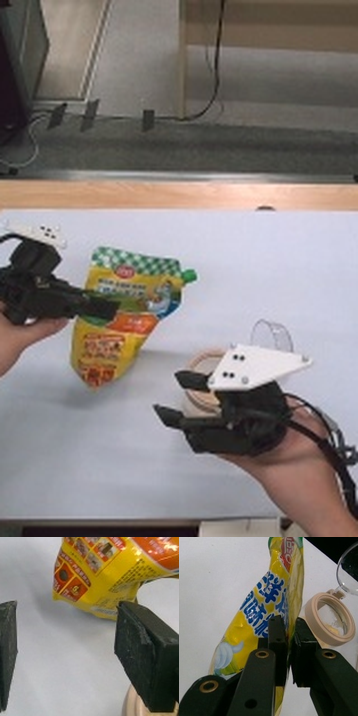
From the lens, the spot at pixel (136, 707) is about 5.2 inches away.
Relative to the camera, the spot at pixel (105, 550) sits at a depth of 7.2 inches.
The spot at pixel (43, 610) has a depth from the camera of 11.2 inches.
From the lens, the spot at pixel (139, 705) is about 5.1 inches away.
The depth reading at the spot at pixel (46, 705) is 8.7 inches.
